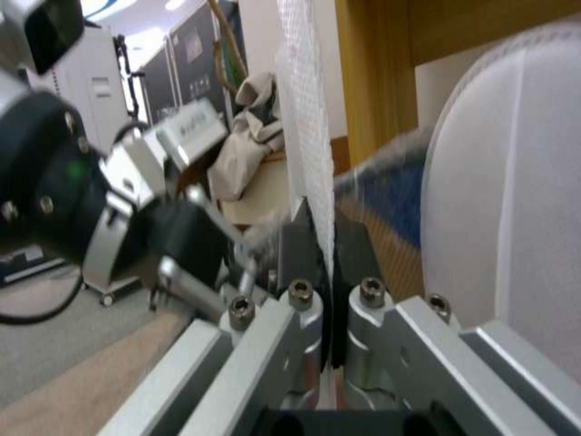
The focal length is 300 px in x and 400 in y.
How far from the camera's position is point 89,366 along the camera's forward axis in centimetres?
104.6

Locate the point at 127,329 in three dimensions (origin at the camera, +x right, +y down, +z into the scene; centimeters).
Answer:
(-68.2, 33.8, 121.2)

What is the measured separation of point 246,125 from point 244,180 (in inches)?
6.44

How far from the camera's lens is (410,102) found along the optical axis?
2.777 feet

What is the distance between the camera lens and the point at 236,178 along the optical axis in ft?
2.879

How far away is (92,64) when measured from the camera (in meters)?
1.436

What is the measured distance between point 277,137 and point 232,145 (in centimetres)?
17.1

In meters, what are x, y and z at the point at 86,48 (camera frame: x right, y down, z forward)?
(-1.008, -0.635, 1.430)

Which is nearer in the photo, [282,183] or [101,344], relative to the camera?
[282,183]

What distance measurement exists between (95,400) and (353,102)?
0.971 meters

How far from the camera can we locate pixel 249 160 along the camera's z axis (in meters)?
0.858

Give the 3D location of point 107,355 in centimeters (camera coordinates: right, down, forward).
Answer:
(-68.3, 37.4, 108.1)

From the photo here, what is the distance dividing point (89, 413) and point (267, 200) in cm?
68.9

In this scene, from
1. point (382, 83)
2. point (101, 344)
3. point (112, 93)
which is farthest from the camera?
point (112, 93)

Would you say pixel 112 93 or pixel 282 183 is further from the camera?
pixel 112 93

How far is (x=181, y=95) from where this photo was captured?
267.4 centimetres

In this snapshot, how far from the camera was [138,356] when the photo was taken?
3.335 feet

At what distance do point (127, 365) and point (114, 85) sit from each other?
1.097 metres

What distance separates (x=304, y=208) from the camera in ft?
0.416

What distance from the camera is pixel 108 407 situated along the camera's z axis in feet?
2.752

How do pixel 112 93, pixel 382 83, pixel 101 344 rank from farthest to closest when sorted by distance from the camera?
pixel 112 93, pixel 101 344, pixel 382 83

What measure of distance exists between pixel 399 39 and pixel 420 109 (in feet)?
0.675
